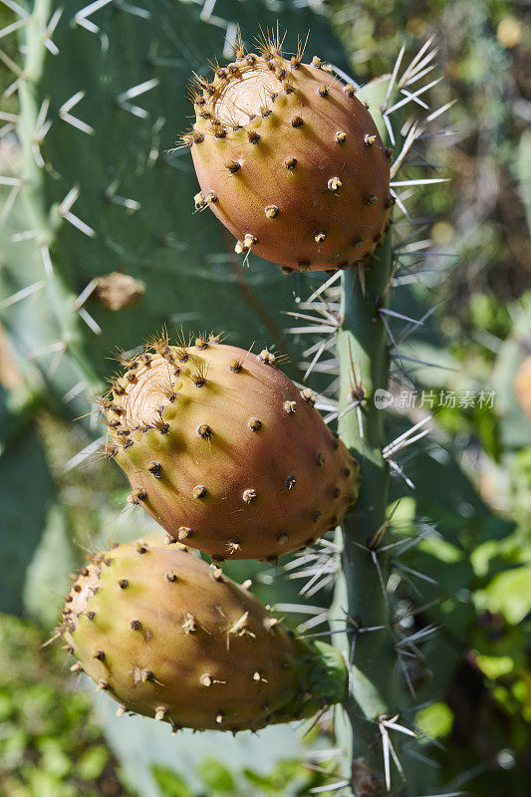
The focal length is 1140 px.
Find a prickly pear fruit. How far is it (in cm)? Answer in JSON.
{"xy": [190, 644], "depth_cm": 29.2}
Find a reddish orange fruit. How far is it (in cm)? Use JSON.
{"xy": [291, 162], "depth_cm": 27.4}
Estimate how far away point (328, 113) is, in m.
0.280
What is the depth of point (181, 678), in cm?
29.1
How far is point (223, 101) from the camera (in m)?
0.282
